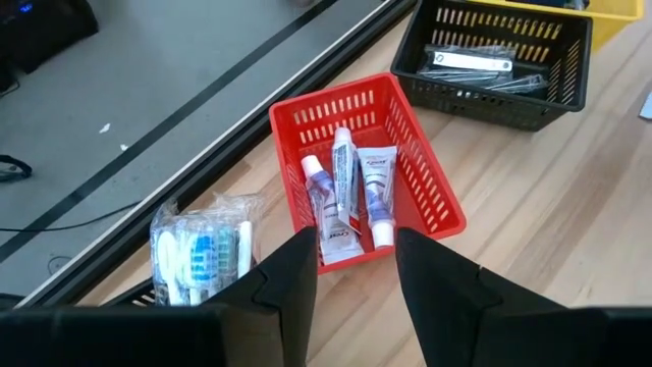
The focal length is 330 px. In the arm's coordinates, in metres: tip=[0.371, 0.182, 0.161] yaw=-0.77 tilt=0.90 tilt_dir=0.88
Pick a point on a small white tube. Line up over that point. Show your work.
Small white tube: pixel (377, 157)
Going straight down, the gripper lands at: (365, 324)
Offset right in the image ≈ 0.019 m
Offset up in the image ≈ 0.135 m
Image right, in the arm's axes = (cos(yaw), sin(yaw)) = (cos(-0.77), sin(-0.77)) = (0.718, -0.696)
Image up, in the arm's axes = (-sin(yaw), cos(yaw)) = (0.696, 0.718)
Move = offset right × image right + offset up × image up = 0.019 × (0.718, -0.696) + 0.135 × (0.696, 0.718) = (0.108, 0.084) m
New position = tip + move = (0.371, 0.182) + (0.108, 0.084) = (0.479, 0.266) m
Length of the move = √(0.108² + 0.084²) = 0.137 m
Lined up before the move (within 0.02 m)? 0.137 ≥ 0.02, so no
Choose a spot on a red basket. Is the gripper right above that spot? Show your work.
Red basket: pixel (365, 105)
Going straight down, the gripper lands at: (365, 324)
Offset right in the image ≈ 0.011 m
Offset up in the image ≈ 0.181 m
Image right, in the arm's axes = (cos(yaw), sin(yaw)) = (cos(-0.77), sin(-0.77)) = (0.718, -0.696)
Image up, in the arm's axes = (-sin(yaw), cos(yaw)) = (0.696, 0.718)
Move = offset right × image right + offset up × image up = 0.011 × (0.718, -0.696) + 0.181 × (0.696, 0.718) = (0.134, 0.122) m
New position = tip + move = (0.371, 0.182) + (0.134, 0.122) = (0.505, 0.304) m
Length of the move = √(0.134² + 0.122²) = 0.181 m
Lined up (within 0.02 m)? 0.181 ≥ 0.02, so no
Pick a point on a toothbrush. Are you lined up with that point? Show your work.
Toothbrush: pixel (166, 244)
Going straight down, the gripper lands at: (365, 324)
Offset right in the image ≈ -0.119 m
Offset up in the image ≈ 0.035 m
Image right, in the arm's axes = (cos(yaw), sin(yaw)) = (cos(-0.77), sin(-0.77)) = (0.718, -0.696)
Image up, in the arm's axes = (-sin(yaw), cos(yaw)) = (0.696, 0.718)
Move = offset right × image right + offset up × image up = -0.119 × (0.718, -0.696) + 0.035 × (0.696, 0.718) = (-0.061, 0.108) m
New position = tip + move = (0.371, 0.182) + (-0.061, 0.108) = (0.310, 0.290) m
Length of the move = √((-0.061)² + 0.108²) = 0.124 m
Lined up (within 0.02 m)? 0.124 ≥ 0.02, so no
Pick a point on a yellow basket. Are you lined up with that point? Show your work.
Yellow basket: pixel (614, 18)
Going straight down, the gripper lands at: (365, 324)
Offset right in the image ≈ 0.230 m
Offset up in the image ≈ 0.231 m
Image right, in the arm's axes = (cos(yaw), sin(yaw)) = (cos(-0.77), sin(-0.77)) = (0.718, -0.696)
Image up, in the arm's axes = (-sin(yaw), cos(yaw)) = (0.696, 0.718)
Move = offset right × image right + offset up × image up = 0.230 × (0.718, -0.696) + 0.231 × (0.696, 0.718) = (0.326, 0.006) m
New position = tip + move = (0.371, 0.182) + (0.326, 0.006) = (0.697, 0.188) m
Length of the move = √(0.326² + 0.006²) = 0.326 m
Lined up (within 0.02 m)? 0.326 ≥ 0.02, so no
